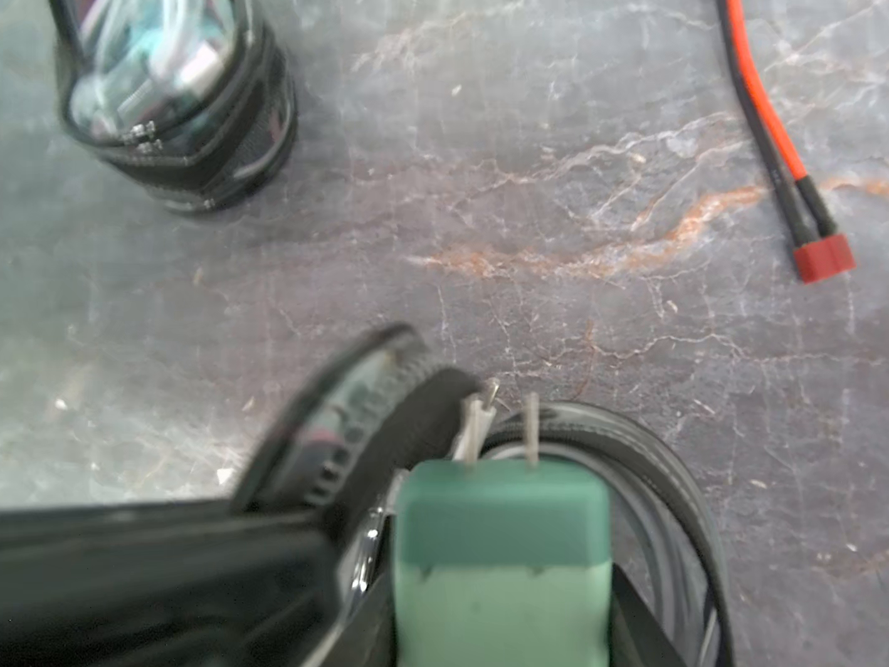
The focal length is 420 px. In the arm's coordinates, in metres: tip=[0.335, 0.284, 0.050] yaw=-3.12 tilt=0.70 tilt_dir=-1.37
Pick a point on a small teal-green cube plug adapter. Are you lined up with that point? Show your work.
Small teal-green cube plug adapter: at (501, 652)
Going straight down, the gripper lands at: (497, 604)
Gap right in the picture ≈ 0.004 m
Gap up in the picture ≈ -0.002 m
Picture right, in the arm's axes = (cos(yaw), sin(yaw)) = (cos(-3.12), sin(-3.12)) = (-1.000, -0.022)
Picture up, in the arm's axes = (-sin(yaw), cos(yaw)) = (0.022, -1.000)
Move = gap right · picture right + gap up · picture up = 0.004 · (-1.000, -0.022) + (-0.002) · (0.022, -1.000) = (-0.004, 0.002) m
Goal = tip + move = (0.335, 0.284) + (-0.004, 0.002) = (0.331, 0.286) m
Length of the move = √((-0.004)² + 0.002²) = 0.004 m
Lined up (within 0.02 m)? 0.004 < 0.02, so yes
